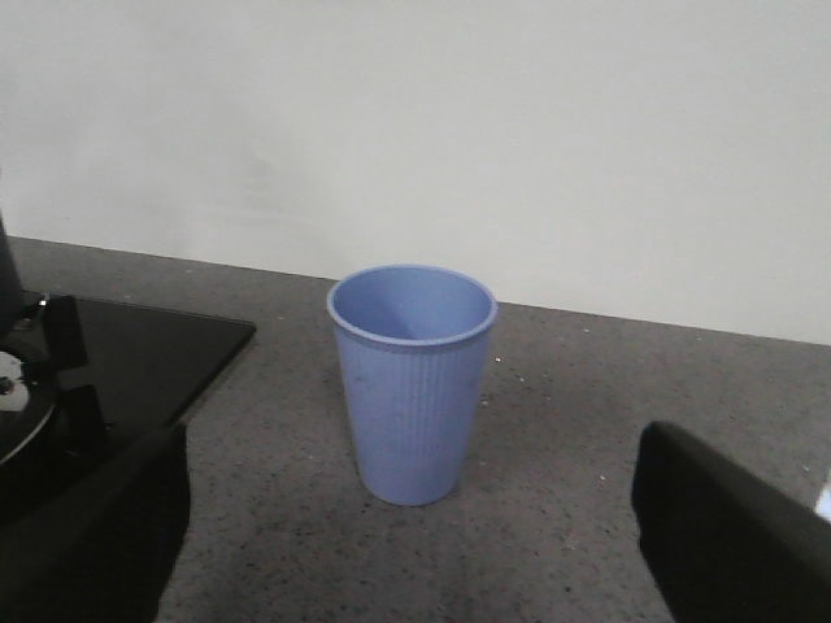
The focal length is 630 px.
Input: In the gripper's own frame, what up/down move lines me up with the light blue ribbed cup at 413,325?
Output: 2.6 in down
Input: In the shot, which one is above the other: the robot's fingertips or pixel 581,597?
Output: the robot's fingertips
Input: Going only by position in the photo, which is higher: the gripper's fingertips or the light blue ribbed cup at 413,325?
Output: the light blue ribbed cup at 413,325
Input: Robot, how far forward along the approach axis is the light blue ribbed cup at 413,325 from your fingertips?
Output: 8.9 in
